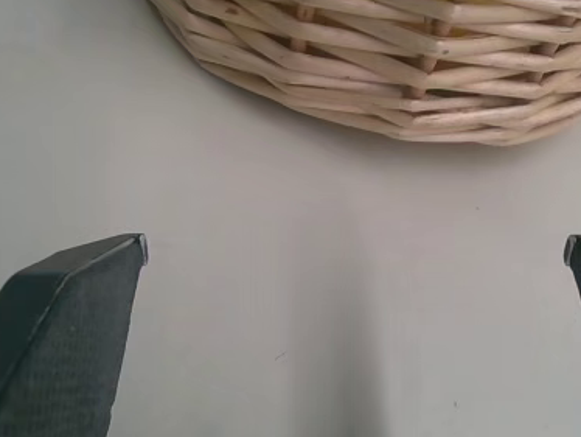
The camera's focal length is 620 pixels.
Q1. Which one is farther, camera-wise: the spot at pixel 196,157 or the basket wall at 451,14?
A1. the spot at pixel 196,157

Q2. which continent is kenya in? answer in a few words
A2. it's in africa

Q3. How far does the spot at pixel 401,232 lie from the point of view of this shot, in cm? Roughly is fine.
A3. roughly 18 cm

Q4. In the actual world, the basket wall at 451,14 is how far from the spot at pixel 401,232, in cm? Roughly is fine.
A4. roughly 6 cm

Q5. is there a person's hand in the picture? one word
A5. no

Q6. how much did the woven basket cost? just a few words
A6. can't tell from the photo

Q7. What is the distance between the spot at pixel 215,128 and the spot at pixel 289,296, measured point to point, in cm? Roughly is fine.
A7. roughly 6 cm

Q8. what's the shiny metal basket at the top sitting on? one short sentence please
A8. the basket is actually woven from light wood-like strips, and it's on a plain pale surface.

